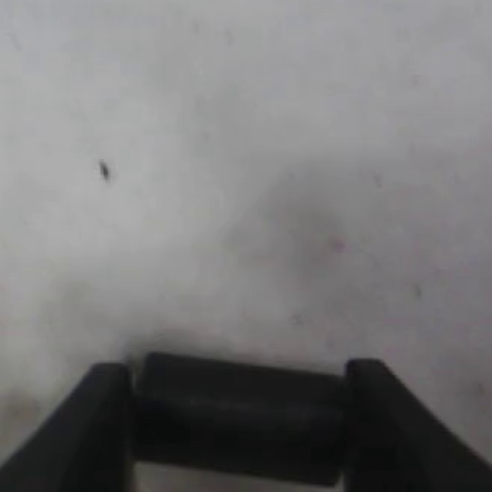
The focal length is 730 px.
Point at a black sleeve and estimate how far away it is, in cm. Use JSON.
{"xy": [239, 420], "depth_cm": 11.8}
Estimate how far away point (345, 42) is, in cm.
12.2
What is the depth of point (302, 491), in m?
0.140
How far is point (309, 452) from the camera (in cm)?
11.8
